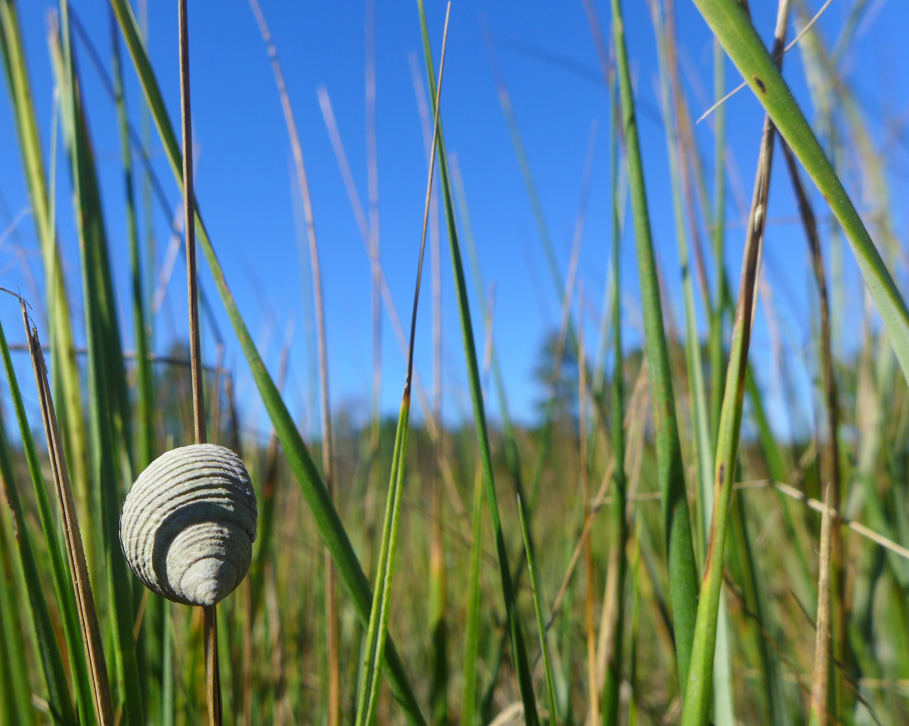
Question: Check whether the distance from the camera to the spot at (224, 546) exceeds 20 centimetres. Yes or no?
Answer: no

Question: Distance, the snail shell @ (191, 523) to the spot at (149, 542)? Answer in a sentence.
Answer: That's roughly 0.6 centimetres.

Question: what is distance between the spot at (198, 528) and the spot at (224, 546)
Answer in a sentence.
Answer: They're about 0.4 centimetres apart.

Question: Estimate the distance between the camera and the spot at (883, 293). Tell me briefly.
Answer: 8.3 centimetres, roughly.

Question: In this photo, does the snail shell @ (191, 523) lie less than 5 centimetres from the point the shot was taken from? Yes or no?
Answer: no

